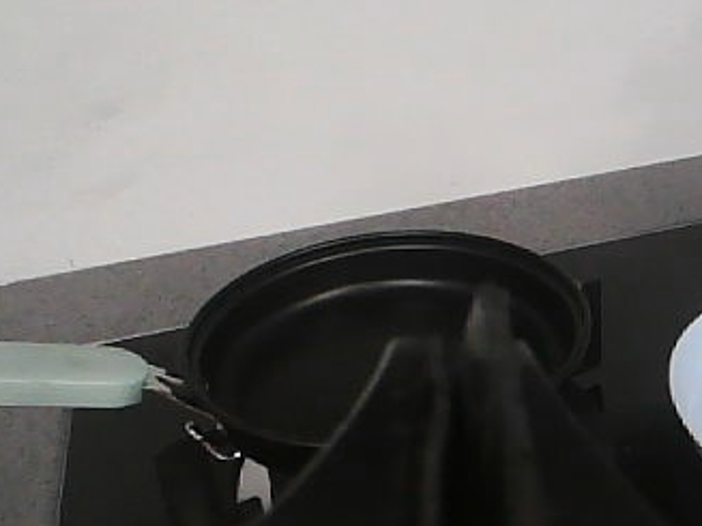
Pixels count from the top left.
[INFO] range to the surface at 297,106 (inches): 27
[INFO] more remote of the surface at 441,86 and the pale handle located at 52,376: surface at 441,86
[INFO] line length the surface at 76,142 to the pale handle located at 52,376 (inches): 12
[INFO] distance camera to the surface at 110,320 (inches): 25
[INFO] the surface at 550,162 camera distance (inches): 29
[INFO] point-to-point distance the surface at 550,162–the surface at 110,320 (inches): 12
